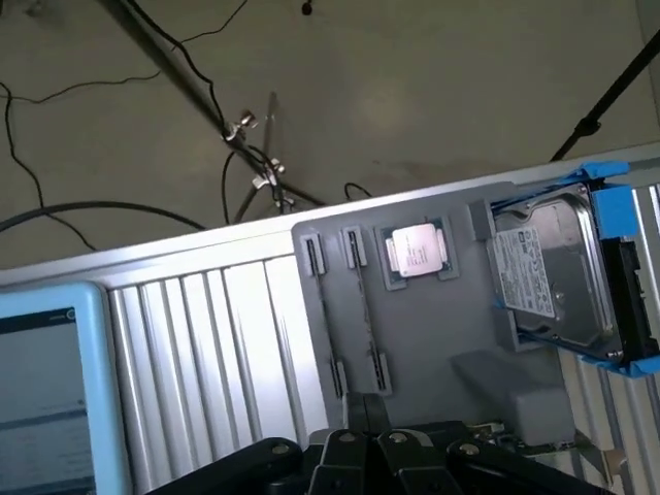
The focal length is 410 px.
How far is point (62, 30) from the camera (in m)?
1.271
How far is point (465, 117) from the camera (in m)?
1.246
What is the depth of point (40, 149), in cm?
125.1
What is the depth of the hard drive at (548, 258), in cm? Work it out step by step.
Real size ≈ 9.7 cm
Opposite edges: (535, 196), (566, 344)
Size in the image = √((566 − 535)² + (344 − 196)²) = 151 px
Depth = focal length × real size / size in the image = 410 × 9.7 / 151 = 26.3 cm
